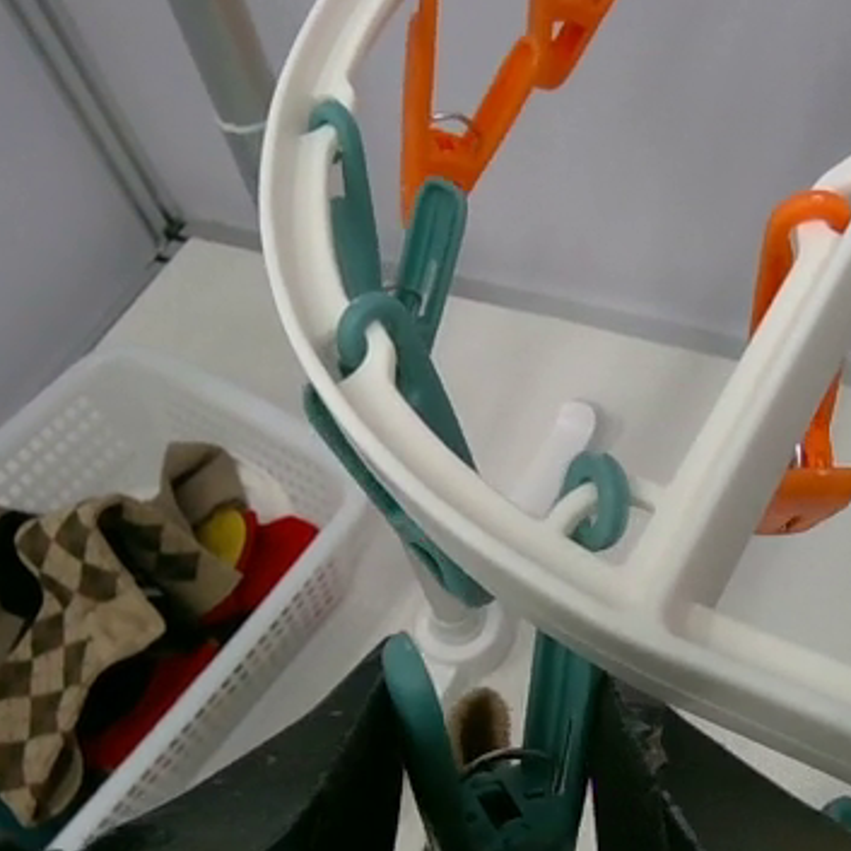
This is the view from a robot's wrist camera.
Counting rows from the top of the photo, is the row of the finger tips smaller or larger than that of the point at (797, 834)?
smaller
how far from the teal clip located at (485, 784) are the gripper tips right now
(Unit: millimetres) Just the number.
22
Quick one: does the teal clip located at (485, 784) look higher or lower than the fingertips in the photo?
lower
